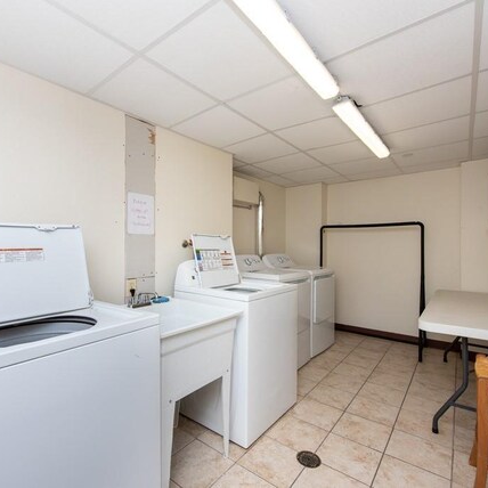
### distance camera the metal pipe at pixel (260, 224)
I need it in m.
Somewhere near 3.361 meters.

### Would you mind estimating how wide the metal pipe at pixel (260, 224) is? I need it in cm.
6.7 centimeters wide.

